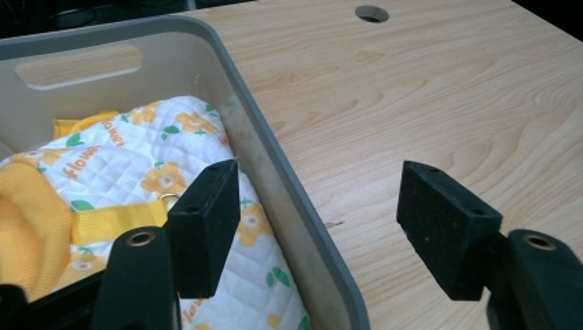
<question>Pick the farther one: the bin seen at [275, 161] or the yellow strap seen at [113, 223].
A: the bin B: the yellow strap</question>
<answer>B: the yellow strap</answer>
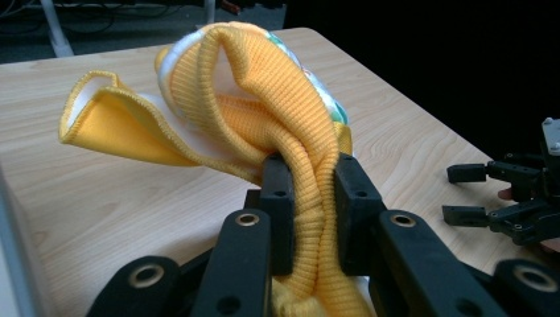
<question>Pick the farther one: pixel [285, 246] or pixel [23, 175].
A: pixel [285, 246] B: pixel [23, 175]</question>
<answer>B: pixel [23, 175]</answer>
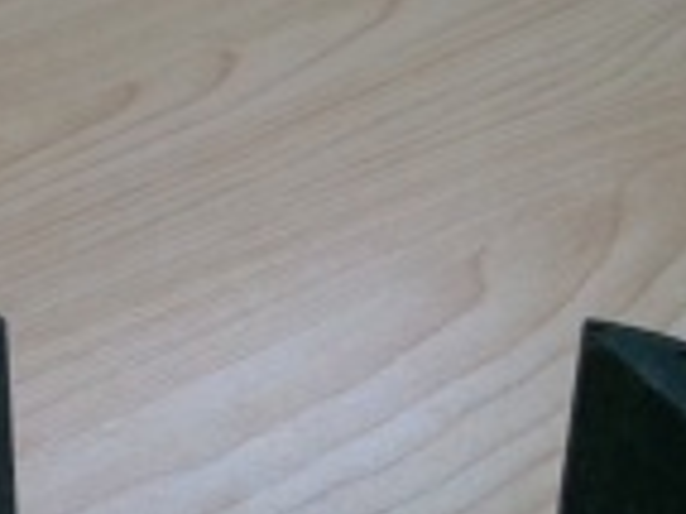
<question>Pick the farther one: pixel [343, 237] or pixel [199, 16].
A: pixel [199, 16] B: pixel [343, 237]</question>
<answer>A: pixel [199, 16]</answer>
